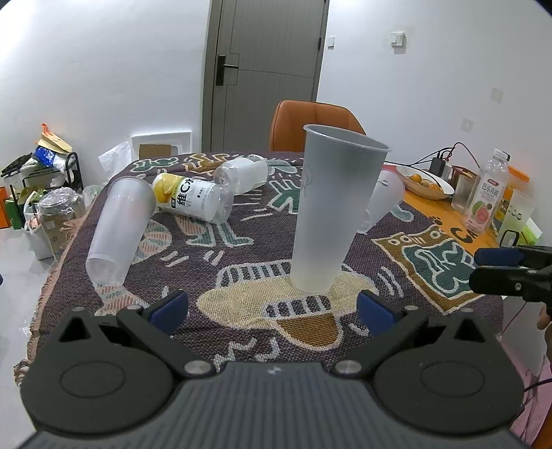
- Identify whichever of the patterned worktop at (242, 242) and point (132, 132) lies farther from the camera.
- Farther: point (132, 132)
- Could you tell me how far apart point (139, 227) and the frosted cup at (331, 211) really are? No need to be exact.
- Straight line: 248 mm.
